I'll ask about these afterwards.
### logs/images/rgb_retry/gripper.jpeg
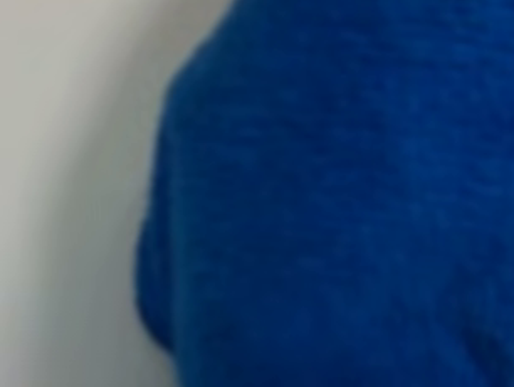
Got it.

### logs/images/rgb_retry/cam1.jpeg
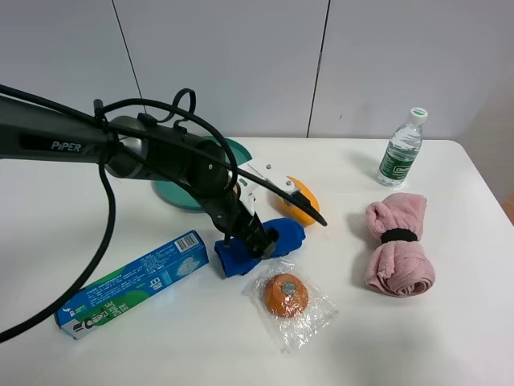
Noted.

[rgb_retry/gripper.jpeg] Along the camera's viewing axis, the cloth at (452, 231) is four inches out.
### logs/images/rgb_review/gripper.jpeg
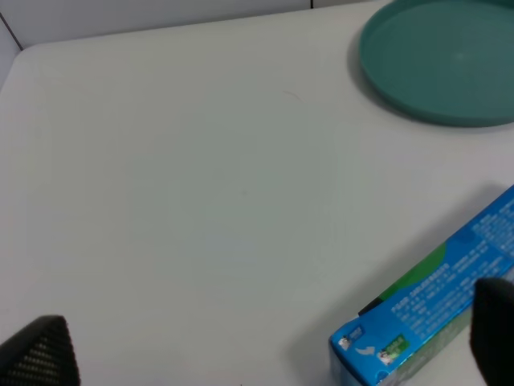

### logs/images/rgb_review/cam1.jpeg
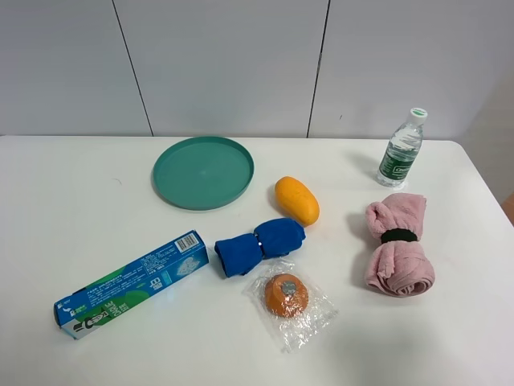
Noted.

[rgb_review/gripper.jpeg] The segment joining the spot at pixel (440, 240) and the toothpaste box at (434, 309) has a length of four inches.
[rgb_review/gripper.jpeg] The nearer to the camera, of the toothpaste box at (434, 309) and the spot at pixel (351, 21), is the toothpaste box at (434, 309).
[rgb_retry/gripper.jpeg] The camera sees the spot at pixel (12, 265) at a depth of six inches.
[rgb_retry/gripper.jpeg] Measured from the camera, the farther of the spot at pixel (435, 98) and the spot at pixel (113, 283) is the spot at pixel (113, 283).
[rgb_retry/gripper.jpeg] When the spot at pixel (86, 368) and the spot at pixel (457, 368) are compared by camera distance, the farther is the spot at pixel (86, 368).
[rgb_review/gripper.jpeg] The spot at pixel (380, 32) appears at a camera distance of twenty-four inches.
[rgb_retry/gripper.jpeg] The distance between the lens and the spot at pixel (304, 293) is four inches.
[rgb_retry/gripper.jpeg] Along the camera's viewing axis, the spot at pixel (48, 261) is six inches out.
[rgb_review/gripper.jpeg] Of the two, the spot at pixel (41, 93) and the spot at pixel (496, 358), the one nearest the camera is the spot at pixel (496, 358).
